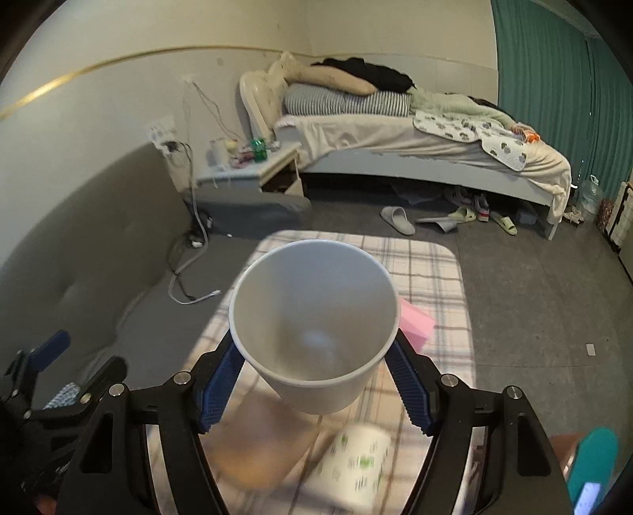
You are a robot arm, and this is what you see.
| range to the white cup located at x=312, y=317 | 146 millimeters |
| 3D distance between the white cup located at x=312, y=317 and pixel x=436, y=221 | 1354 millimeters |
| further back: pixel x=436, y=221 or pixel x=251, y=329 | pixel x=436, y=221 |
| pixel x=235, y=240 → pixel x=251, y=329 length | 823 millimeters |
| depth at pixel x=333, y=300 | 136 millimeters |
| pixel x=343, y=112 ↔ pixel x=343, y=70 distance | 355 millimeters |
